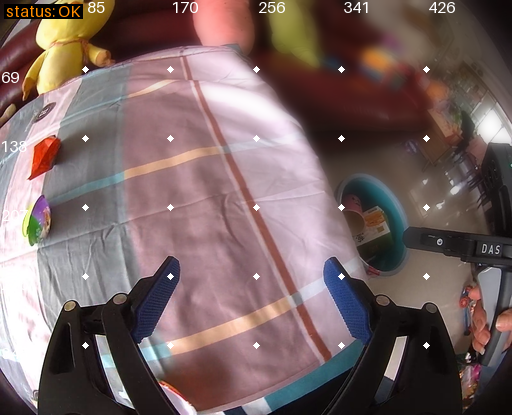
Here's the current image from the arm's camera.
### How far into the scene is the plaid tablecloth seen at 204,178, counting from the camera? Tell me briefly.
About 23.1 cm.

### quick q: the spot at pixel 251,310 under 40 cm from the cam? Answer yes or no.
Yes

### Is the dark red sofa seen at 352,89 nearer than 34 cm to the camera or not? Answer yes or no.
No

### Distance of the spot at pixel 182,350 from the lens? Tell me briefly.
Depth: 14.2 cm.

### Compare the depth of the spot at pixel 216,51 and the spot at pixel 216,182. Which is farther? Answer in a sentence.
The spot at pixel 216,51 is deeper.

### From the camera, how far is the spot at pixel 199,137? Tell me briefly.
About 26.0 cm from the camera.

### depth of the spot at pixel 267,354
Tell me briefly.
15.4 cm from the camera.

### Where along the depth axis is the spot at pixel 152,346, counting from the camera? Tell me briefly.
13.7 cm, roughly.

